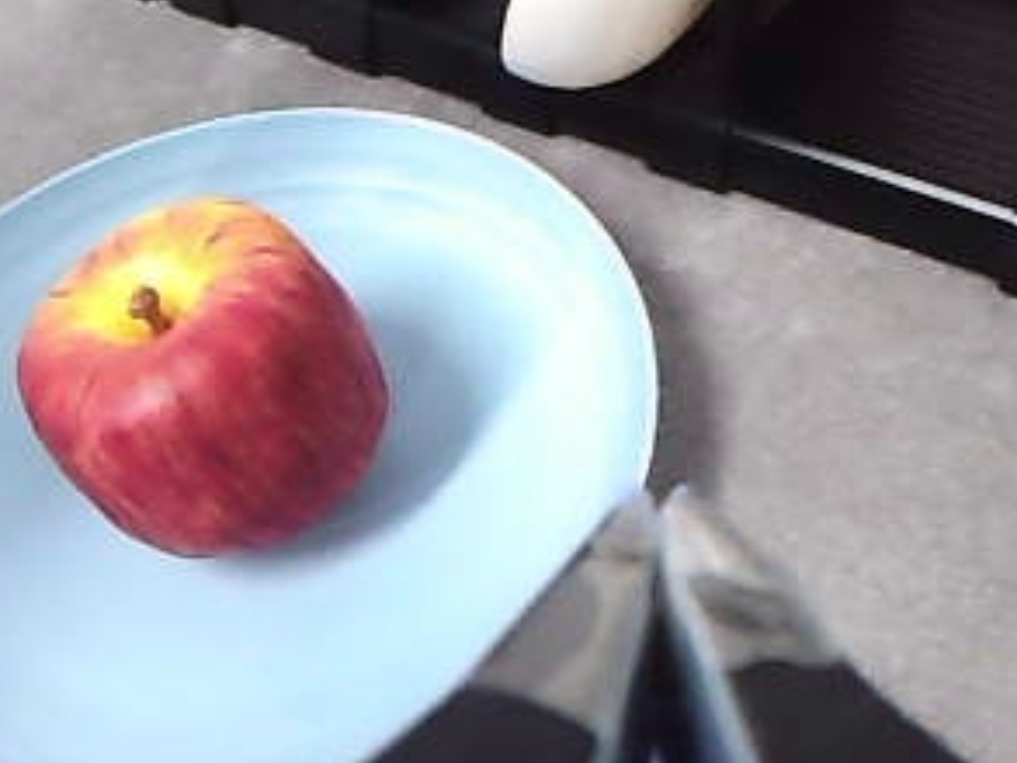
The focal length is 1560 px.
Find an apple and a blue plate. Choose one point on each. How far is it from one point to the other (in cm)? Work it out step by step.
Apple: at (196, 369), depth ≈ 30.7 cm
Blue plate: at (1, 671), depth ≈ 34.1 cm
Gap across the image ≈ 8.5 cm
Depth gap = 34.1 - 30.7 = 3.4 cm
Distance = sqrt(gap across the image^2 + depth gap^2) = sqrt(8.5^2 + 3.4^2) = 9.2 cm
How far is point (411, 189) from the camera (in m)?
0.411
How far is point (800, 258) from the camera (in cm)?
40.0
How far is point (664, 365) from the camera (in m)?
0.383
